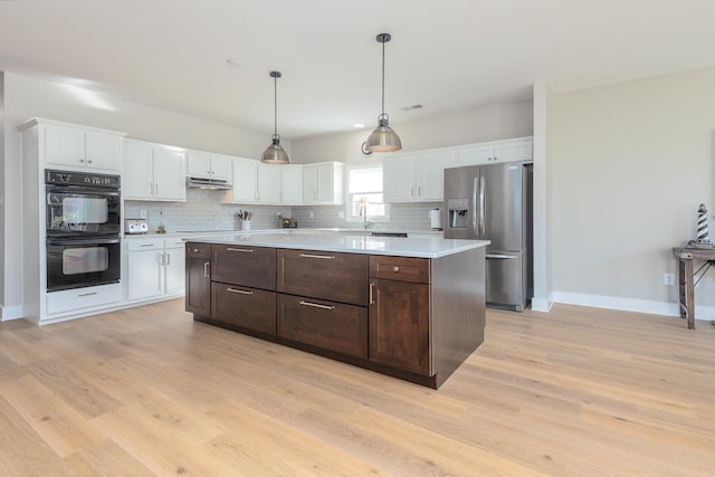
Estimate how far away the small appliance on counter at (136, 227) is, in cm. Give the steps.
Edge pixels: (124, 226), (148, 226)
Actual span ≈ 30.0 cm
Span in the image = 148 − 124 = 24 px
Focal length ≈ 380 px
Depth = focal length × actual span / span in the image = 380 × 30.0 / 24 = 475.0 cm
